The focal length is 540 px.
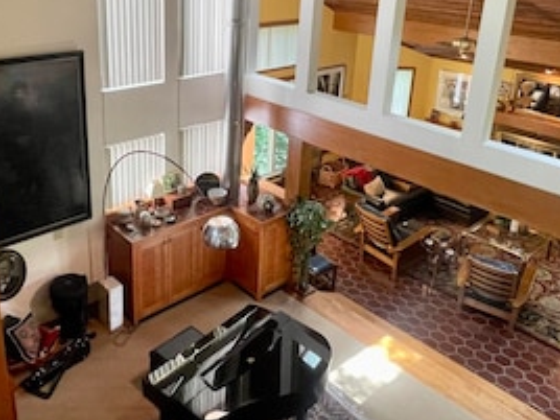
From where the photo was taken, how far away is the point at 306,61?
18.6ft

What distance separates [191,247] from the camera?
6464 mm

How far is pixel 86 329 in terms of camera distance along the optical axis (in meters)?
5.95

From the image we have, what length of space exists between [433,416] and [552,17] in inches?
192

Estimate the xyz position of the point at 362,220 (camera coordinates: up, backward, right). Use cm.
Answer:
(-6, -779, 109)

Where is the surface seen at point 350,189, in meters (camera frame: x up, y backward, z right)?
(0.46, -9.69, 1.16)

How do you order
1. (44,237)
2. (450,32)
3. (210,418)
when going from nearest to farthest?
(210,418) → (44,237) → (450,32)

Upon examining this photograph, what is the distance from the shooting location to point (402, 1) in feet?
15.9

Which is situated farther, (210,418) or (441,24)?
(441,24)

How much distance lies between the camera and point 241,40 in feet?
19.6

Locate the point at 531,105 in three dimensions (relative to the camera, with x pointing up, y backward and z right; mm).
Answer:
(2008, -10192, 4503)

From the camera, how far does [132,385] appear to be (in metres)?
5.51

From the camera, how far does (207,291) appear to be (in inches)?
272

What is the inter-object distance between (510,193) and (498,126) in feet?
21.1

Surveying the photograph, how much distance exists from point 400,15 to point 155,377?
12.7 ft

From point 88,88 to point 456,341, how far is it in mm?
4973

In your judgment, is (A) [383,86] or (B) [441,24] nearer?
(A) [383,86]

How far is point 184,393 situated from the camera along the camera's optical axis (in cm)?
462

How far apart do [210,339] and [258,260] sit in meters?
1.47

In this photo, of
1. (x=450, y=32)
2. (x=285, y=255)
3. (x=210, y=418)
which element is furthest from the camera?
(x=450, y=32)

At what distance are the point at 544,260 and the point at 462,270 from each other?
2032 millimetres

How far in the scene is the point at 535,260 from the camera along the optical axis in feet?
25.6

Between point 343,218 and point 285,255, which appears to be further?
point 343,218
